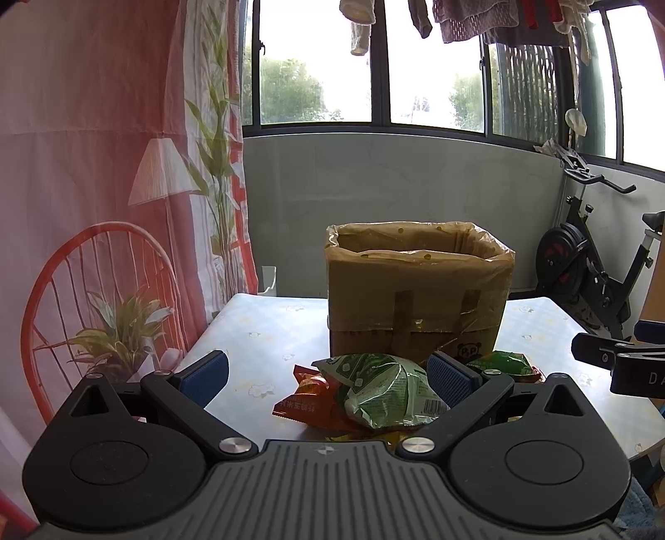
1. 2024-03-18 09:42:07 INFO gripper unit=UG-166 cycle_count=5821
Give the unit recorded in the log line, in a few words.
UG-166
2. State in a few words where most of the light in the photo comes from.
Daylight through the windows
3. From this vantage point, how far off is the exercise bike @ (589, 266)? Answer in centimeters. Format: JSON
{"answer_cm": 119.6}
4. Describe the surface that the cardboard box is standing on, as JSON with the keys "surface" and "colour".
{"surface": "table", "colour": "white"}
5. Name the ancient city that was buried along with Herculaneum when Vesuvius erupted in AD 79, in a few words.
Pompeii
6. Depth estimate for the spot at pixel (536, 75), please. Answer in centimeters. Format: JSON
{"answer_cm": 129.9}
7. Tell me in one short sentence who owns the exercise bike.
The photo doesn't show who owns the exercise bike.
